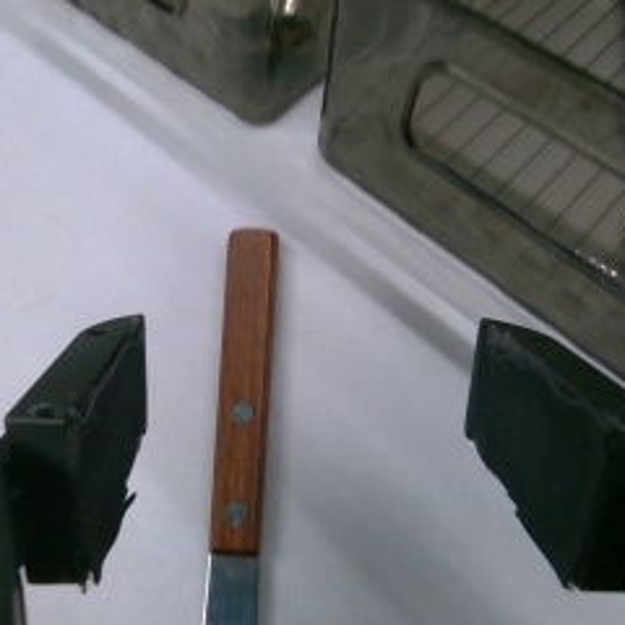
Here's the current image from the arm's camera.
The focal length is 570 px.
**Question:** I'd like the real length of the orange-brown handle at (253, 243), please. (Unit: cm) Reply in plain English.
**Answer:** Around 9.7 centimetres long.

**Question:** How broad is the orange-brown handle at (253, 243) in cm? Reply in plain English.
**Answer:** Something like 1.4 centimetres.

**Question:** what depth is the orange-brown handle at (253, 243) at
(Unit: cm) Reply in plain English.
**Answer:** Roughly 18.1 centimetres.

